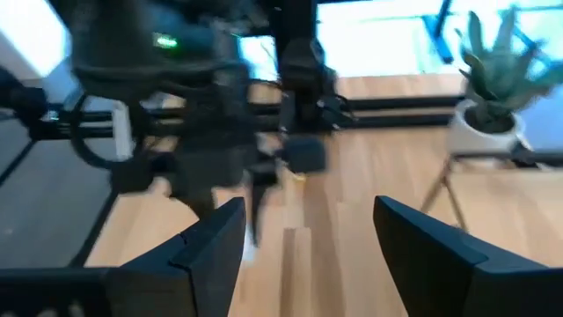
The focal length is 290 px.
Query: What forward advance puts the fingertips level with the potted plant located at (503, 89)? Round it.
Result: 32 centimeters
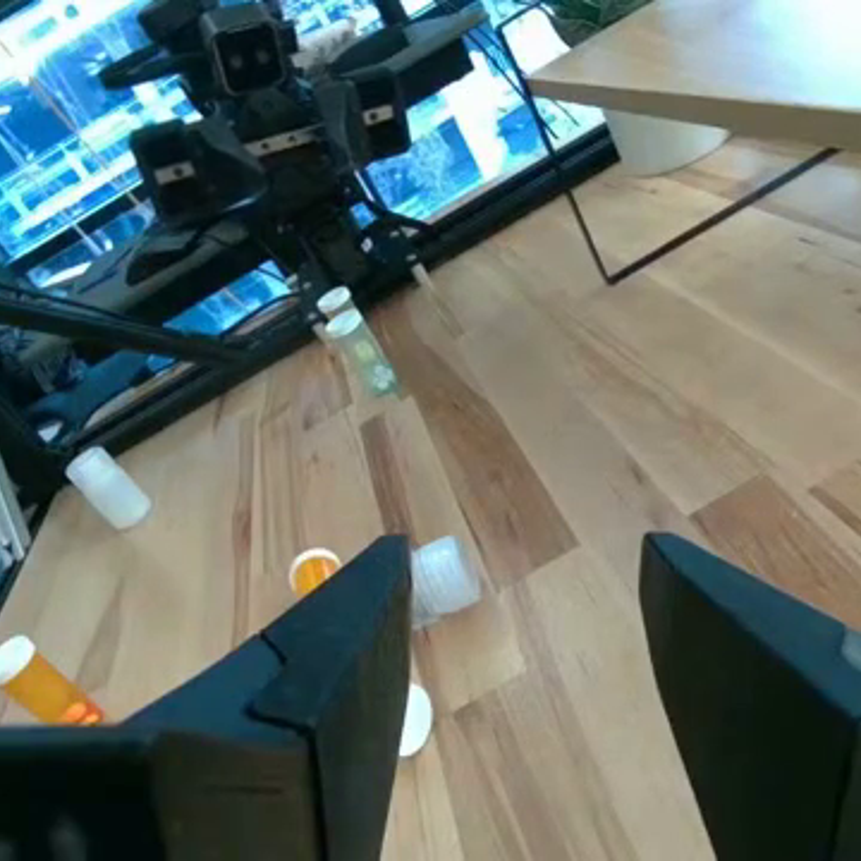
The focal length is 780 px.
Query: What forward advance puts the fingertips level with the smooth white cap located at (10, 656)? Round it.
Result: 22 centimeters
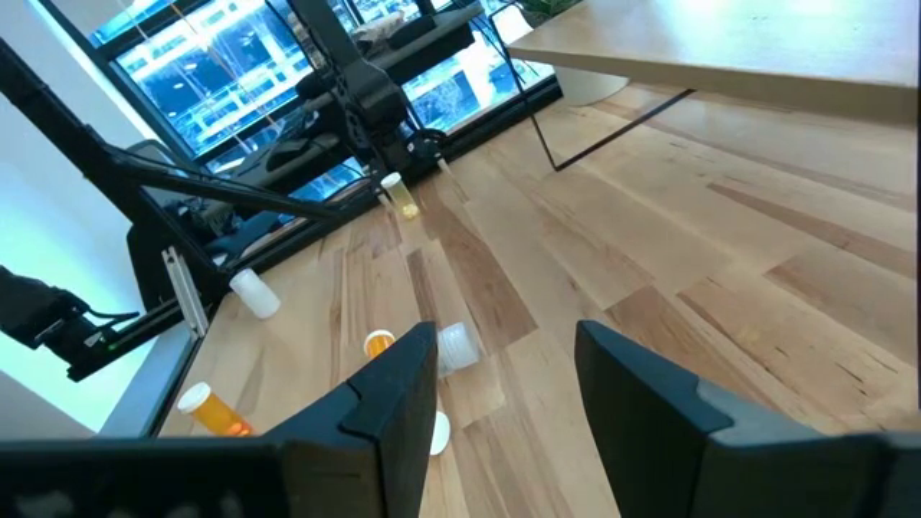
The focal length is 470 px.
Query: What forward advance puts the fingertips level with the white cap located at (196, 394)? Round it.
Result: 22 centimeters
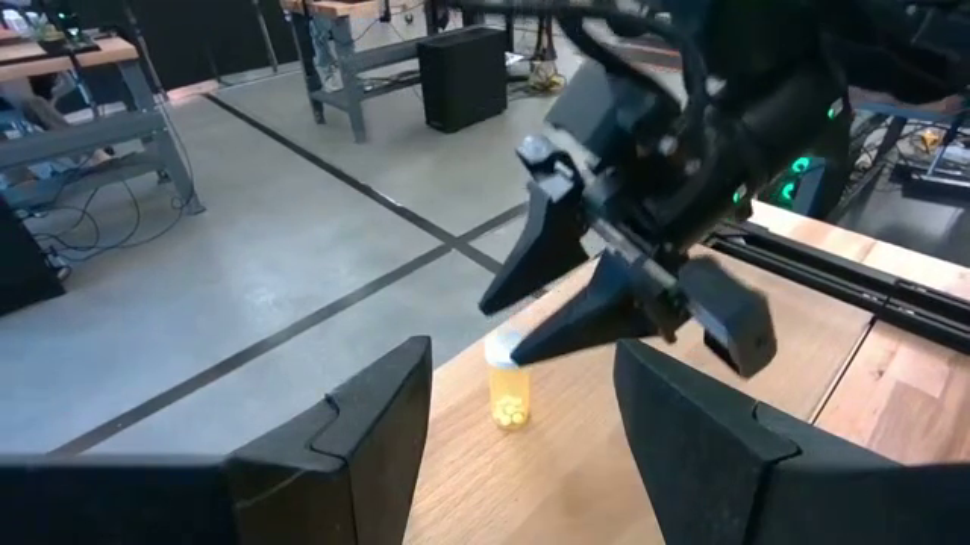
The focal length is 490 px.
Query: What forward advance puts the fingertips level with the small yellow medicine bottle located at (506, 376)? Round it.
Result: 14 centimeters
